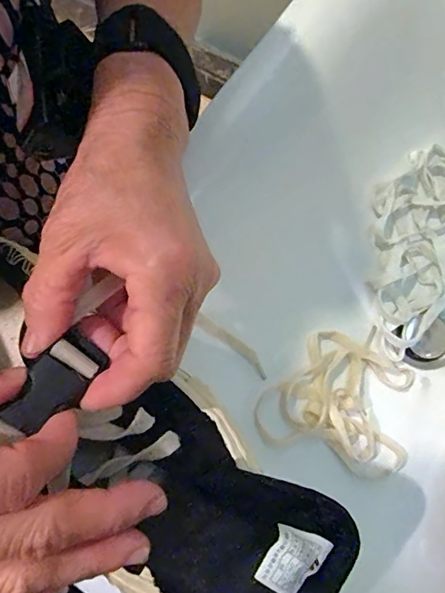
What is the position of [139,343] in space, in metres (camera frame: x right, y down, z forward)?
(-0.031, 0.017, 0.167)

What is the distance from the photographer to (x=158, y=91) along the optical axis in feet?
0.65

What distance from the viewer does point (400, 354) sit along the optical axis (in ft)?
1.24

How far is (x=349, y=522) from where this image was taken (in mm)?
213

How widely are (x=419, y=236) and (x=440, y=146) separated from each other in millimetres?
80

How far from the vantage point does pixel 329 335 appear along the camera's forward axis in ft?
1.24

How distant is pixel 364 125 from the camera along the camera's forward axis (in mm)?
384

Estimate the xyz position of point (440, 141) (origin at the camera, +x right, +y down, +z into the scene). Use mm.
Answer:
(192, -137, 394)

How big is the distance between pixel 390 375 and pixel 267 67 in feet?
0.87

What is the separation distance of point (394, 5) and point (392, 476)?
14.33 inches

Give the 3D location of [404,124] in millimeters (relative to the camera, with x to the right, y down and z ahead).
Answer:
(156, -148, 385)

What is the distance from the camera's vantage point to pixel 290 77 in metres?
0.34

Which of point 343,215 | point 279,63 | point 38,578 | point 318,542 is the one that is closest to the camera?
point 38,578

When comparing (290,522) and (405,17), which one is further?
(405,17)

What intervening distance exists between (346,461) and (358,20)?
35.4 centimetres

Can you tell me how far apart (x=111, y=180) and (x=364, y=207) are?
0.27 m

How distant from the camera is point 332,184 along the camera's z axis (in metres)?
0.37

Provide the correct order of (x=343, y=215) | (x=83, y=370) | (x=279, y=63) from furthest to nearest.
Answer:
(x=343, y=215) > (x=279, y=63) > (x=83, y=370)

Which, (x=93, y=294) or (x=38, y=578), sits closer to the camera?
(x=38, y=578)

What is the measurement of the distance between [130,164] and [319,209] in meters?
0.24

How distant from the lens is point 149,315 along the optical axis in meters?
0.17

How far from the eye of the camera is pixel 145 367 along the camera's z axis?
16.7 cm
